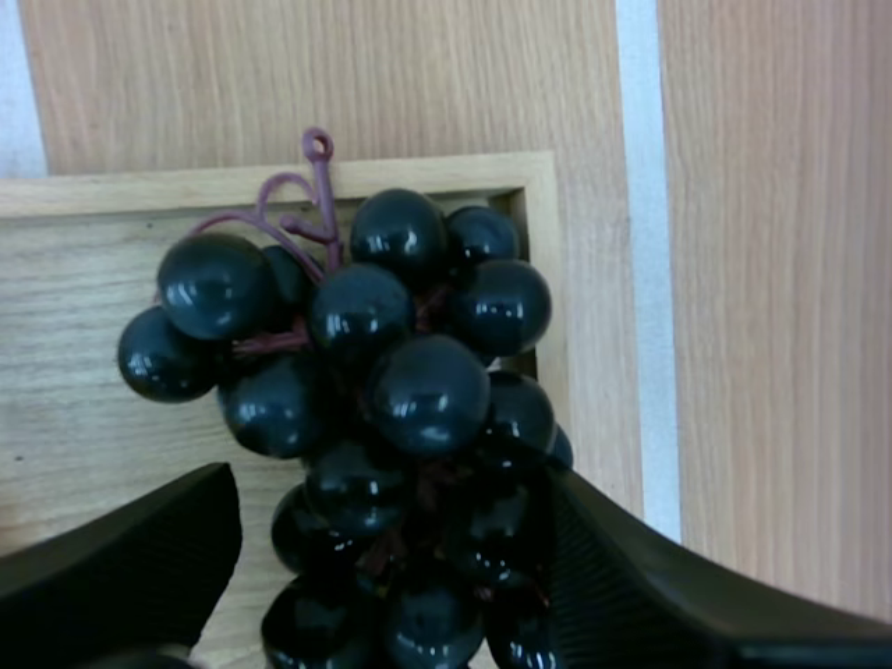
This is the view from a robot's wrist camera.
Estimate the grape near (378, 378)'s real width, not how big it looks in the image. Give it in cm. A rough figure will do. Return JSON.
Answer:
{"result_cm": 2}
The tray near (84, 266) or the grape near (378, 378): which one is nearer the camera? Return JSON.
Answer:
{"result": "grape"}
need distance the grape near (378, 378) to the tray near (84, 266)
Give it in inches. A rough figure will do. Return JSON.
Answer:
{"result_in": 4}
